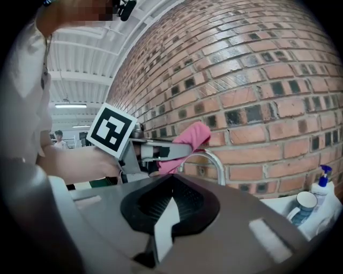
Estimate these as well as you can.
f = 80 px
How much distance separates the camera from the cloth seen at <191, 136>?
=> 174 millimetres.
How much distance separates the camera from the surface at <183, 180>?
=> 86 millimetres.
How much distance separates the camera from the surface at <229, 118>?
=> 226 millimetres.
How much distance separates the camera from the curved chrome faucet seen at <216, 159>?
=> 191 millimetres.
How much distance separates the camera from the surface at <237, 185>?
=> 208 millimetres.
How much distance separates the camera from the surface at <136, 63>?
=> 619 millimetres.
